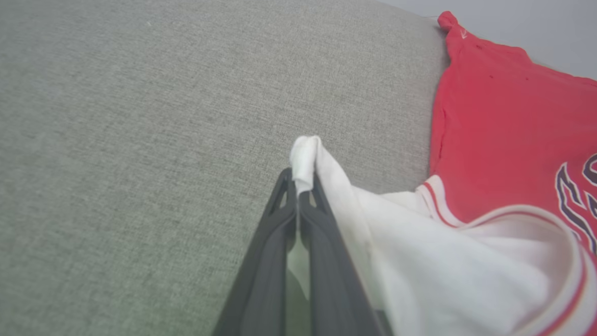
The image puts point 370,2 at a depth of 30.3 cm.
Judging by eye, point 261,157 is 13.6 cm from the camera.
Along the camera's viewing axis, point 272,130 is 14.7 cm out.
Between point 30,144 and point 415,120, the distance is 22.4 cm.
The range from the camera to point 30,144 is 12.1 cm.
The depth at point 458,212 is 13.3 cm.
